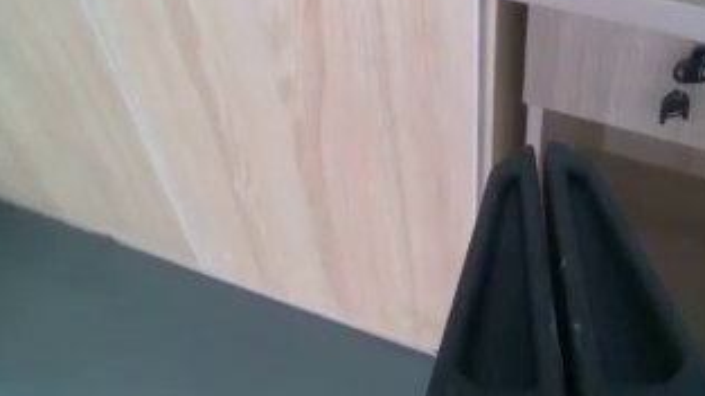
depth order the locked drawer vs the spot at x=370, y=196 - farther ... the spot at x=370, y=196
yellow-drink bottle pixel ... no yellow-drink bottle in view
